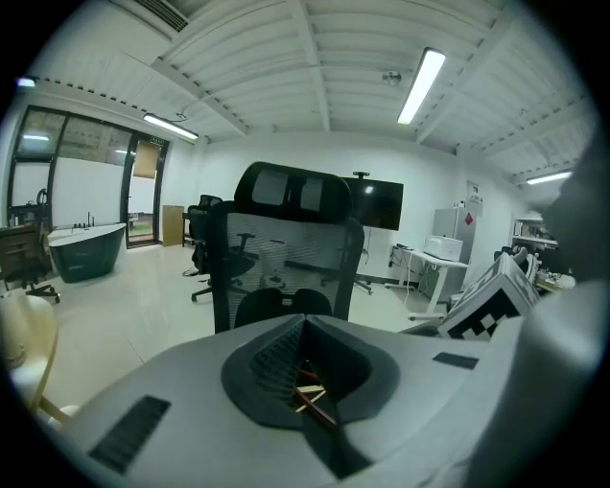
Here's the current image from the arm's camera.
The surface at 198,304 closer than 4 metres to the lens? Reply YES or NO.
YES
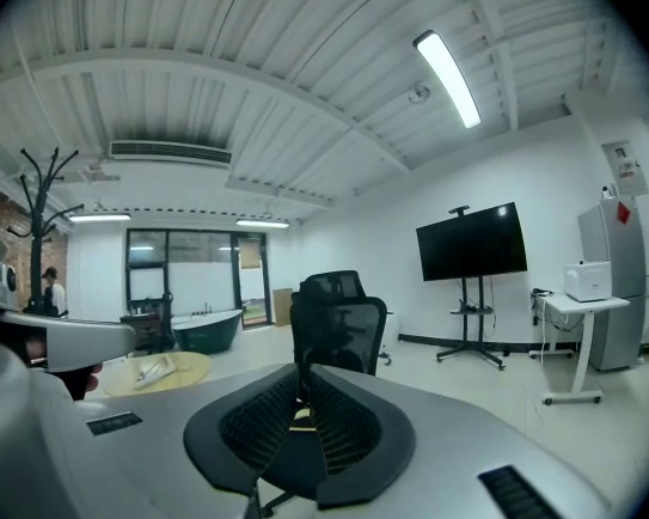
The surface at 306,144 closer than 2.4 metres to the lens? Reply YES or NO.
NO
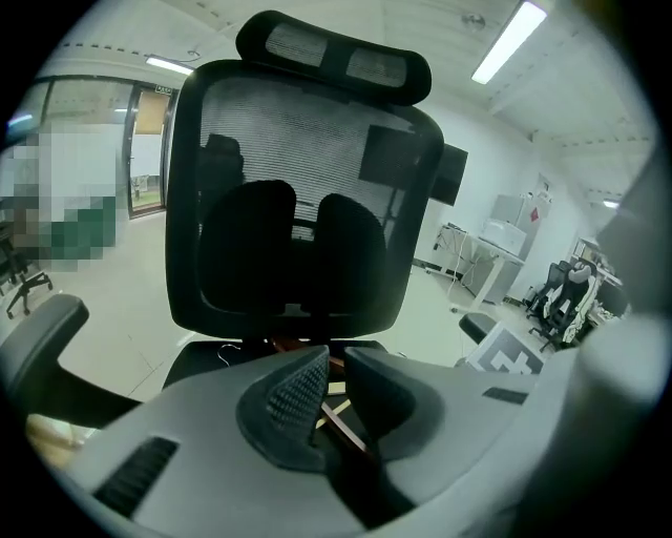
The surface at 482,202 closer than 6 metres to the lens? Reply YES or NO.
YES
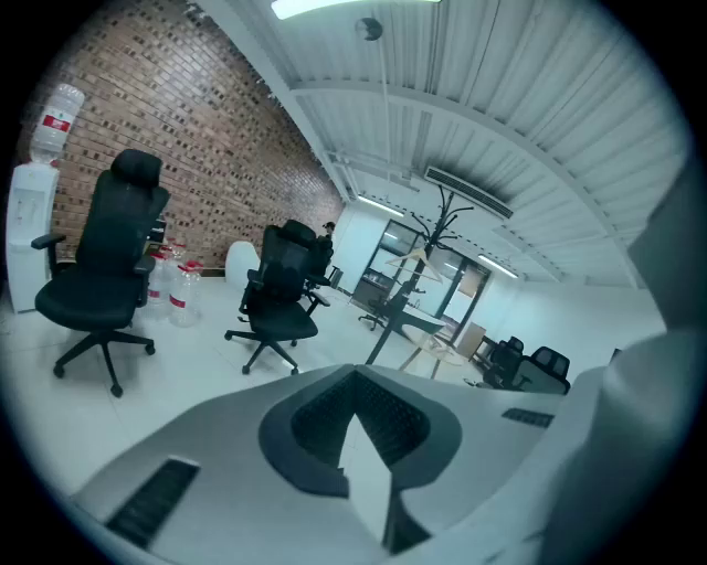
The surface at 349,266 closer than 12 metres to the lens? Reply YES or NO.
YES
